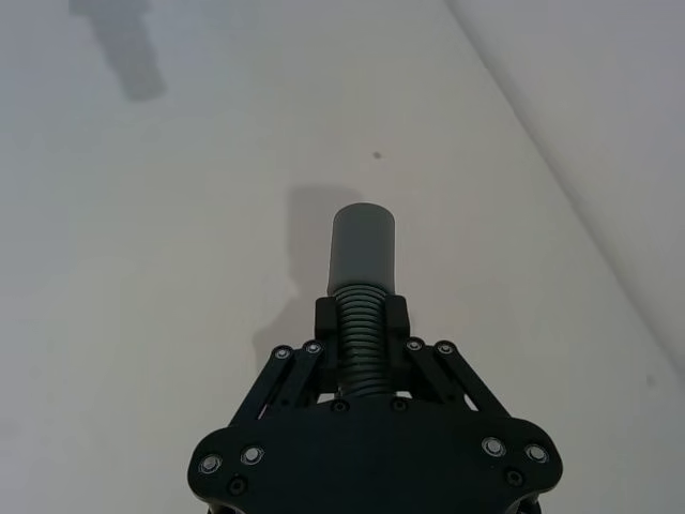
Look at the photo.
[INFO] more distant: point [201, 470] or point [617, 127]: point [617, 127]
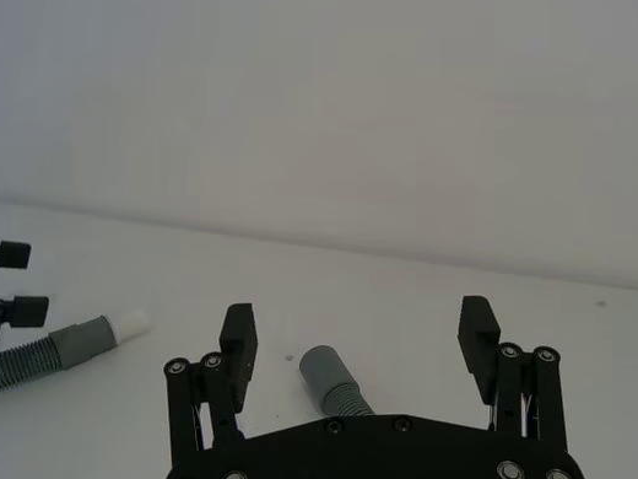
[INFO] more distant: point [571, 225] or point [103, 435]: point [571, 225]
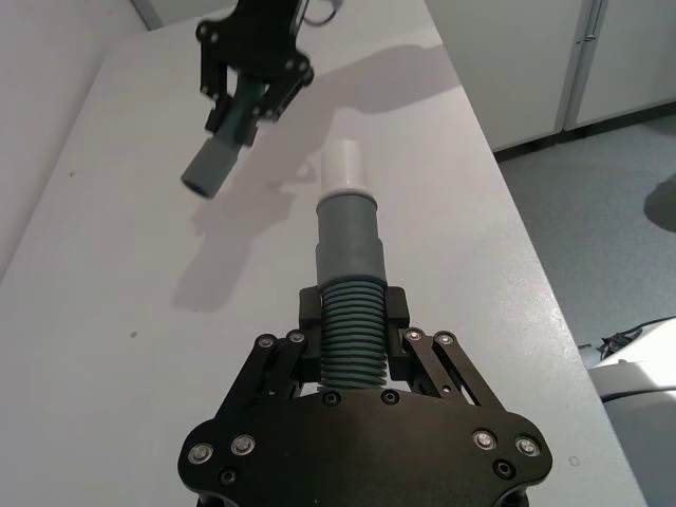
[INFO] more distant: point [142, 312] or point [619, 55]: point [619, 55]
